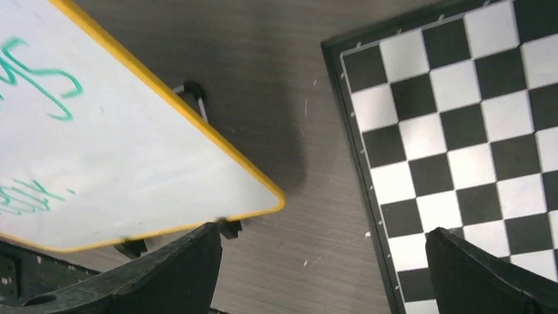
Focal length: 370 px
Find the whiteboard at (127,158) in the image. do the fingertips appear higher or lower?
lower
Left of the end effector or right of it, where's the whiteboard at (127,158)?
left
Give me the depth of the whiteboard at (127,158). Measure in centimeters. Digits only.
28.7
